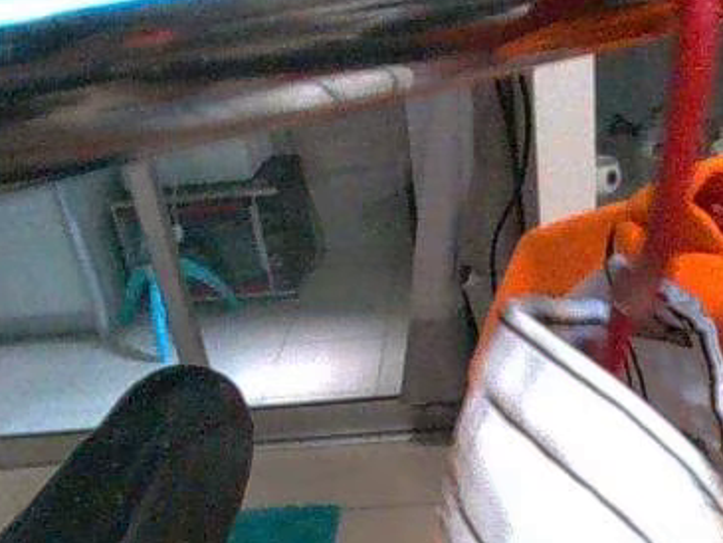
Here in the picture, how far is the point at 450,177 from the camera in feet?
3.345

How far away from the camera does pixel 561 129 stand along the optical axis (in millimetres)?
780

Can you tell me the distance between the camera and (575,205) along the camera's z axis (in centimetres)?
80.3

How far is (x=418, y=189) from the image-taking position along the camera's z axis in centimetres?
106.5

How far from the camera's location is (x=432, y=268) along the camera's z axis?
41.47 inches

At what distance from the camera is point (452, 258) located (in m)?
1.036

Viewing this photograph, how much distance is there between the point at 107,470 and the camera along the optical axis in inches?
2.95

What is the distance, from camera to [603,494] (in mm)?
106

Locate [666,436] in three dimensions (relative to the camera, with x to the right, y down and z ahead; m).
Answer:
(0.042, 0.023, 0.107)

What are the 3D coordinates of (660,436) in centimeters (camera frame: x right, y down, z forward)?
(4.1, 2.3, 10.7)

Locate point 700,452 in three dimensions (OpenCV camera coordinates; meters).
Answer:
(0.047, 0.025, 0.107)

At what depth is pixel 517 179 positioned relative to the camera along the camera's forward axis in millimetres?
843
